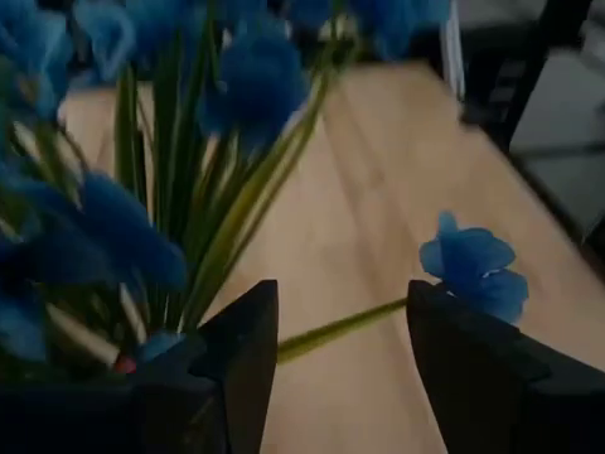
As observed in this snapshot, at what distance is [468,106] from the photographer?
0.545m

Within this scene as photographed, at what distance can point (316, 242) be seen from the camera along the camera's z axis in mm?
389

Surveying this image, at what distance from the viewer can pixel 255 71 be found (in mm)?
112

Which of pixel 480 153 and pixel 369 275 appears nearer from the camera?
pixel 369 275

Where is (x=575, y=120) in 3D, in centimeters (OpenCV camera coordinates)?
(136.7, -53.4, 200.2)

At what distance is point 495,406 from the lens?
0.065 m

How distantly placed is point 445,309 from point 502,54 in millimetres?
703

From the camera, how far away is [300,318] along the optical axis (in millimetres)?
334

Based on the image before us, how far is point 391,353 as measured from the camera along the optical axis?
31.3 centimetres

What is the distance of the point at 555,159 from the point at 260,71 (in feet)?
6.669

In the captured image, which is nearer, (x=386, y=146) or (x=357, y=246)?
(x=357, y=246)

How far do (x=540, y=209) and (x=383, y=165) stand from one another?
0.170 m

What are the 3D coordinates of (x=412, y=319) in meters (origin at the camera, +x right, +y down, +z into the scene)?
(0.028, 0.023, 0.101)

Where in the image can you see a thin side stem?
(338,324)

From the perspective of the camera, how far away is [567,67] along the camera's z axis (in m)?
2.383

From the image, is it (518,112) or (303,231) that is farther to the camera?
(518,112)

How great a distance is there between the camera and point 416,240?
39.2 centimetres

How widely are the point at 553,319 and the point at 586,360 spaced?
0.037 meters
